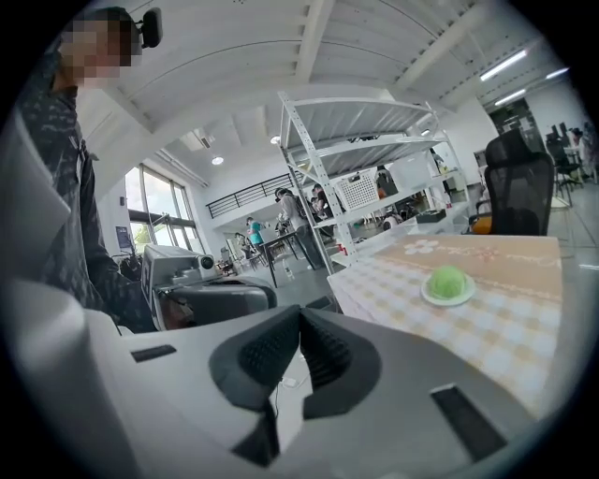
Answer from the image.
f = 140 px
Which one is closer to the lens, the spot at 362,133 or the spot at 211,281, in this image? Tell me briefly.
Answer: Going with the spot at 211,281.
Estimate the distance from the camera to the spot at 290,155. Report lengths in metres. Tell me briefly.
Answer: 1.28 m from the camera.
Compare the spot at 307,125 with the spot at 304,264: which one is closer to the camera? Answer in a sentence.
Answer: The spot at 307,125 is in front.
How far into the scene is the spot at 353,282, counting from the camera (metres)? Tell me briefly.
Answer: Depth: 0.57 m.
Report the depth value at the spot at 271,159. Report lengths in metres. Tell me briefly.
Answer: Depth: 6.01 m.
